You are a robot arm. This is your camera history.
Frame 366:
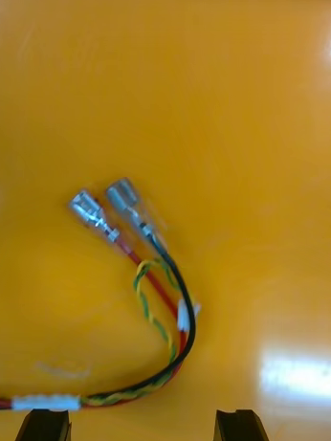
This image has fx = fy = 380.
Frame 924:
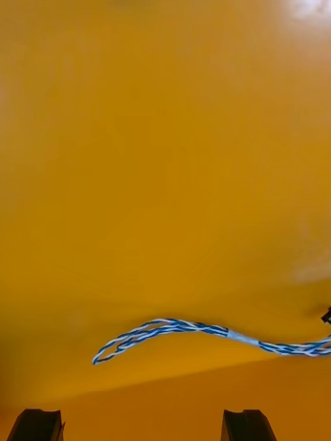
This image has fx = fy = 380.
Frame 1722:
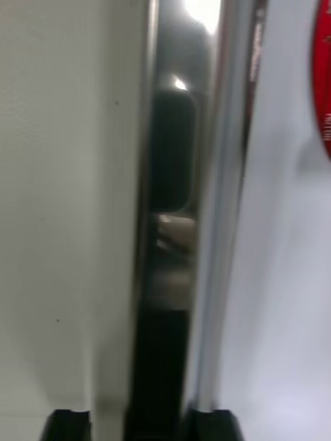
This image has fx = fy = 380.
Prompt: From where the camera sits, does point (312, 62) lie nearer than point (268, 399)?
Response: yes

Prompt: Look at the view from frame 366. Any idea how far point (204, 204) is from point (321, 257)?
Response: Estimated: 3.7 cm.

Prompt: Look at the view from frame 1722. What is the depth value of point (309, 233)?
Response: 9.7 cm, roughly.

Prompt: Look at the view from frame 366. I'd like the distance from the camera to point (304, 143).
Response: Point (304, 143) sits about 10.1 cm away.

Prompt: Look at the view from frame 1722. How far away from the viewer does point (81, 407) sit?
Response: That's 10.9 cm.

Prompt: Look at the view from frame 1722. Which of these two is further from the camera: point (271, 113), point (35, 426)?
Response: It would be point (35, 426).

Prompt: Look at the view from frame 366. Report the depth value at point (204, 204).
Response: The depth is 10.6 cm.

